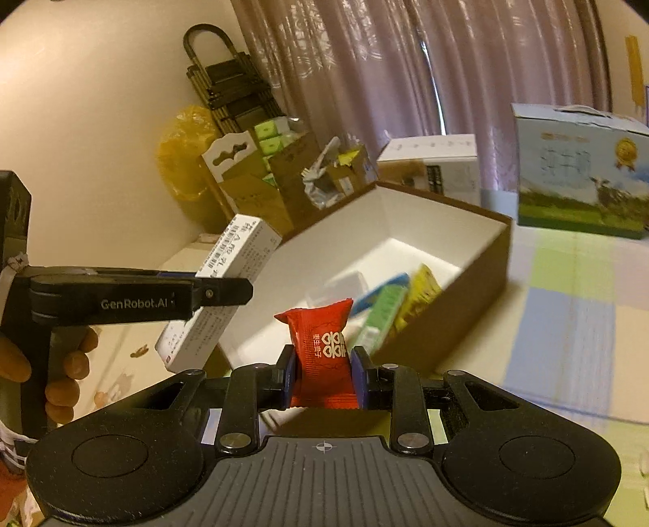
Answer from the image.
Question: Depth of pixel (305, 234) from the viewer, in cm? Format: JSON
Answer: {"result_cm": 43.6}

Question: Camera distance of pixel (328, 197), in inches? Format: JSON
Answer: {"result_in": 44.5}

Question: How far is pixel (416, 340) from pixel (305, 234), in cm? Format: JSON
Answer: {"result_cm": 24.0}

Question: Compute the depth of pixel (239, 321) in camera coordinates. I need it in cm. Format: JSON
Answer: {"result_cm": 42.7}

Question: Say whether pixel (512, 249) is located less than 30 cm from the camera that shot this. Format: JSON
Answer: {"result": false}

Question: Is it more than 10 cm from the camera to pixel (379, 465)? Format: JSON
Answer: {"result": false}

